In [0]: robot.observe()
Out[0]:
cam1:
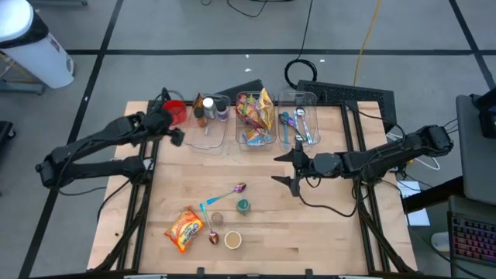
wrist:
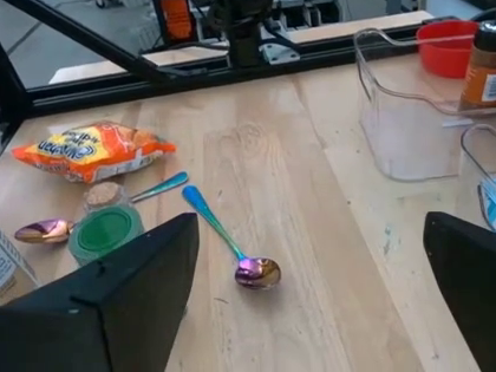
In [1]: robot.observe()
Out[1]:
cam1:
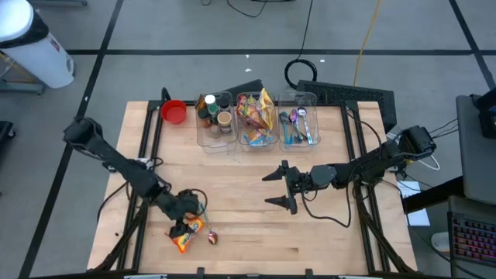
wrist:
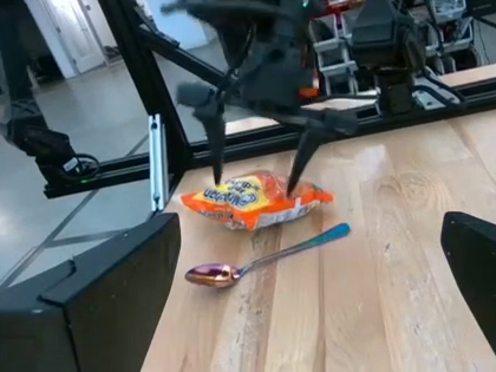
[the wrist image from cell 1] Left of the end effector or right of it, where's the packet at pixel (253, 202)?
left
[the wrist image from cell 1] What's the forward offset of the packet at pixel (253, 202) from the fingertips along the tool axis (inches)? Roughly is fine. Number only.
10
